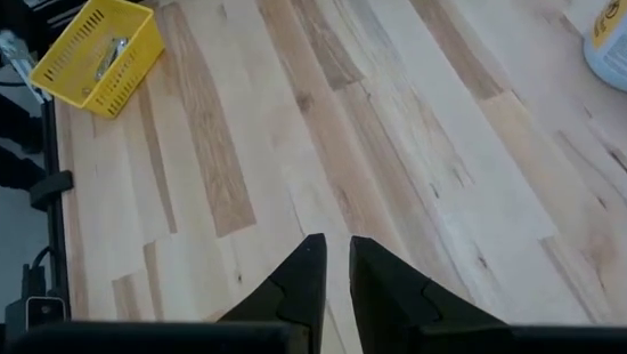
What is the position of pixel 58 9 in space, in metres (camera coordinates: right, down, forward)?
(-0.396, -0.259, 0.560)

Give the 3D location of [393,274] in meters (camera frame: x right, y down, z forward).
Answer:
(0.017, 0.020, 0.077)

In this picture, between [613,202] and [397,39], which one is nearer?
[613,202]

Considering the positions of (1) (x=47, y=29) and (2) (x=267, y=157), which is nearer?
(2) (x=267, y=157)

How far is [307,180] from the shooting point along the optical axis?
15.65 inches

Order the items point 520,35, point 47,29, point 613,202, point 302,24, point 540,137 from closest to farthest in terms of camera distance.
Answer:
1. point 613,202
2. point 540,137
3. point 520,35
4. point 302,24
5. point 47,29

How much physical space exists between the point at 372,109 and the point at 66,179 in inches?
15.14

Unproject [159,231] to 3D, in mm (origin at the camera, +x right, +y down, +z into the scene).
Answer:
(-175, 61, 409)

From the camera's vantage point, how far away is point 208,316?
36.5cm

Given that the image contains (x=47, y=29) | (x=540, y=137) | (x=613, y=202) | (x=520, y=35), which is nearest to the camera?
(x=613, y=202)

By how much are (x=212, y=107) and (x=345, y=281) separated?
264mm

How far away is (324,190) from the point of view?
0.390 meters

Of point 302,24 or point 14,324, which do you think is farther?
point 302,24

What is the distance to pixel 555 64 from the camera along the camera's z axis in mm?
393

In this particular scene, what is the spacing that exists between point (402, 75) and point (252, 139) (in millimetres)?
186

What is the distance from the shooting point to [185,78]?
0.482 metres

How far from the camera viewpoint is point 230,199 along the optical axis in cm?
40.6

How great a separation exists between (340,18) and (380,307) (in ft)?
1.489

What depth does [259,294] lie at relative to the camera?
0.067m

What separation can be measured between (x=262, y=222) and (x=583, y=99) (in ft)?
1.136

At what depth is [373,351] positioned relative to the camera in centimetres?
8.1

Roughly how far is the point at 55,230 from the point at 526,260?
20.28 inches

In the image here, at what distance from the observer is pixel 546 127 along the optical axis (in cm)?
37.1
